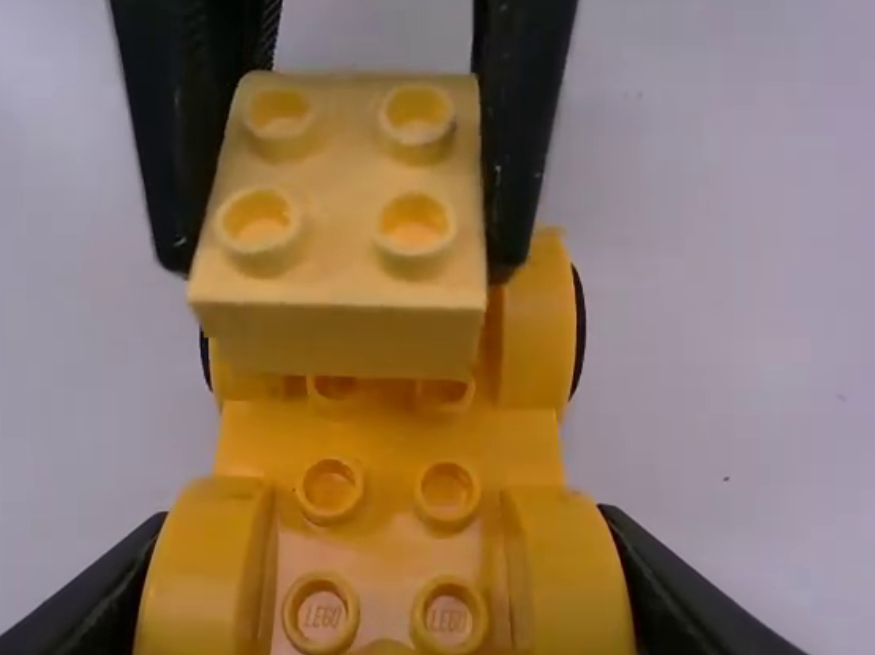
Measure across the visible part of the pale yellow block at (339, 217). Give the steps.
Real span ≈ 3.9 cm
Opposite edges: (334, 375), (344, 72)
Span in pixels = √((344 − 334)² + (375 − 72)²) = 303 px
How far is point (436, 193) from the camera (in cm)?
7.2
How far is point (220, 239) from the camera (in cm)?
6.6
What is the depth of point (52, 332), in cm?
13.5
